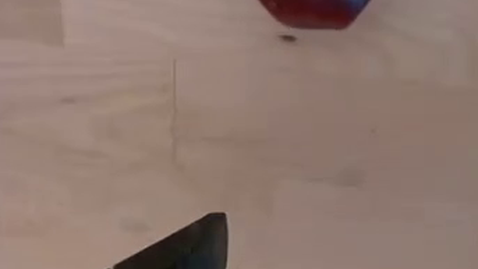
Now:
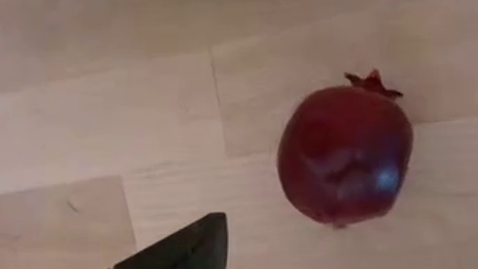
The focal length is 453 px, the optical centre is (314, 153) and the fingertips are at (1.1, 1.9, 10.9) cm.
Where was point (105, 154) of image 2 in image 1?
out of view
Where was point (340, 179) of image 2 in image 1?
out of view
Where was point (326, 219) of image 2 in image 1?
[287, 16]
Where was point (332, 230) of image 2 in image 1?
[281, 40]
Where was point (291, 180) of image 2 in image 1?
out of view
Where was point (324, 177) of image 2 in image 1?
out of view
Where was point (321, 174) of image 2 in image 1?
out of view
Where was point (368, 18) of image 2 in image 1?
out of view
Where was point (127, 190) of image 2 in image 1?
out of view
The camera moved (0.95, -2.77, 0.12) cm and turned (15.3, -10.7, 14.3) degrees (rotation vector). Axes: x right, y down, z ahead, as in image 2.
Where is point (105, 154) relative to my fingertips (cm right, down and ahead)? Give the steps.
In image 1: out of view, so can't triangulate
Estimated depth ≈ 20.9 cm
Right of the camera = (x - centre x) × depth / focal length = (105 - 314) × 20.9 / 453 = -9.6 cm
Down from the camera = (y - centre y) × depth / focal length = (154 - 153) × 20.9 / 453 = 0.0 cm
Offset = (right, down, depth) - fingertips = (-9.6, 0.0, 20.9) - (1.1, 1.9, 10.9) = (-10.7, -1.9, 10.0) cm
Would the fingertips close on that exact spot? no
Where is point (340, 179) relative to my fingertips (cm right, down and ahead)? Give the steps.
In image 1: out of view, so can't triangulate
Estimated depth ≈ 14.9 cm
Right of the camera = (x - centre x) × depth / focal length = (340 - 314) × 14.9 / 453 = 0.9 cm
Down from the camera = (y - centre y) × depth / focal length = (179 - 153) × 14.9 / 453 = 0.9 cm
Offset = (right, down, depth) - fingertips = (0.9, 0.9, 14.9) - (1.1, 1.9, 10.9) = (-0.2, -1.0, 4.0) cm
Would the fingertips close on that exact spot? no
